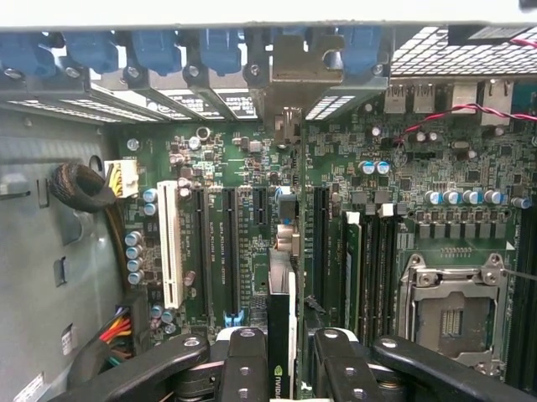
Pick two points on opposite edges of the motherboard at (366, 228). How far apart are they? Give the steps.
Physical span ~ 27.6 cm
Endpoints: (124, 204), (519, 244)
Span in the image = sqrt((519 - 124)**2 + (244 - 204)**2) = 397 px
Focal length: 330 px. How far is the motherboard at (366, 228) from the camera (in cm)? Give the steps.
Depth = focal length * physical span / span in the image = 330 * 27.6 / 397 = 22.9 cm
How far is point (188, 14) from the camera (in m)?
0.070
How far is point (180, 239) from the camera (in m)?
0.230
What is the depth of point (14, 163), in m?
0.142
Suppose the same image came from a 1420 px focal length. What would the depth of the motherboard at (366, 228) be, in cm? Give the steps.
Depth = focal length * physical span / span in the image = 1420 * 27.6 / 397 = 98.7 cm
